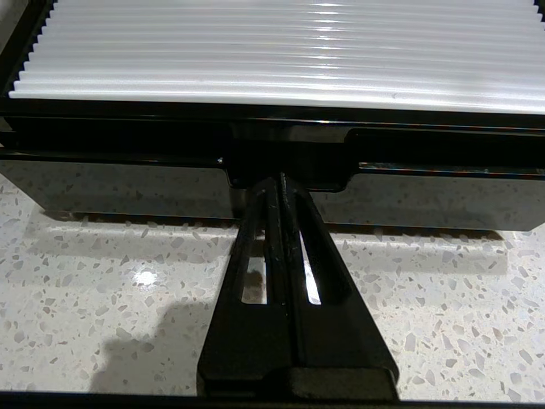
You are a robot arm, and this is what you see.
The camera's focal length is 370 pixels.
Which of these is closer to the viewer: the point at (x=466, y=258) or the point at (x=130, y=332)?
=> The point at (x=130, y=332)
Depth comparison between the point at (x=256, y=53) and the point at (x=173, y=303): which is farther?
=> The point at (x=173, y=303)
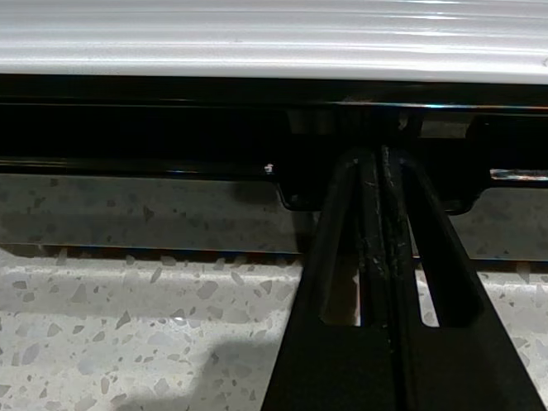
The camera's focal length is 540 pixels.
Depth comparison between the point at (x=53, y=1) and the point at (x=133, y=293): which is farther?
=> The point at (x=133, y=293)
